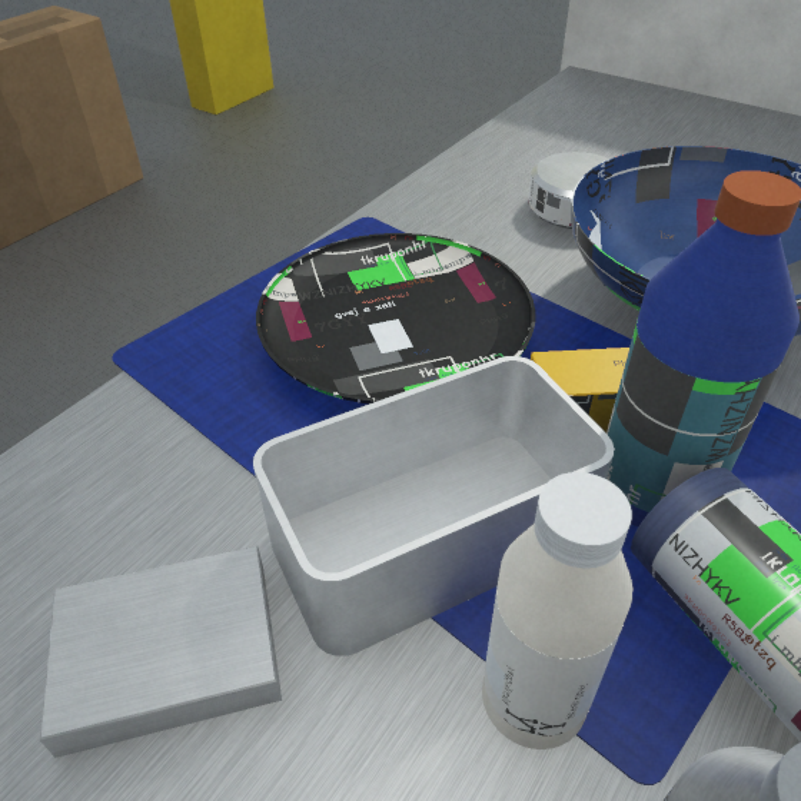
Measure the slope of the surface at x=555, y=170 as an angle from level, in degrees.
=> roughly 0 deg
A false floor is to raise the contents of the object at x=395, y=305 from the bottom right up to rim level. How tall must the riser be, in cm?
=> roughly 1.3cm
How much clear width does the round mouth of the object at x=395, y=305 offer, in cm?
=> roughly 19.5cm
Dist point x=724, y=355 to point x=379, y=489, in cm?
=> roughly 19.9cm
